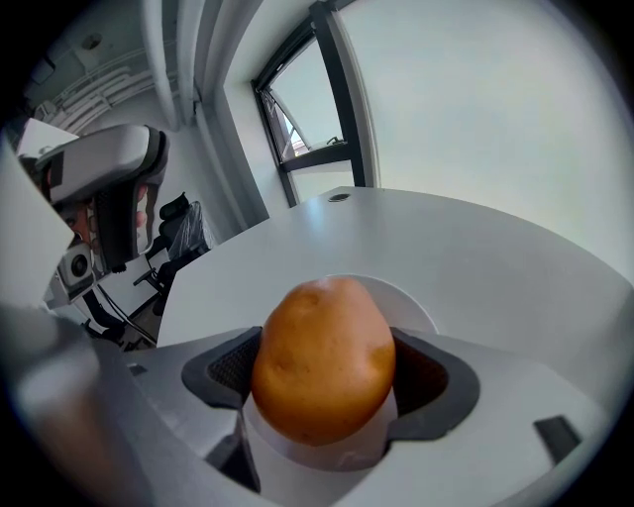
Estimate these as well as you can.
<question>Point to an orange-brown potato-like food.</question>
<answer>(323,372)</answer>
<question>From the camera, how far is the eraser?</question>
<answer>eraser not visible</answer>
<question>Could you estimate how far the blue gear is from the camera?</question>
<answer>not in view</answer>
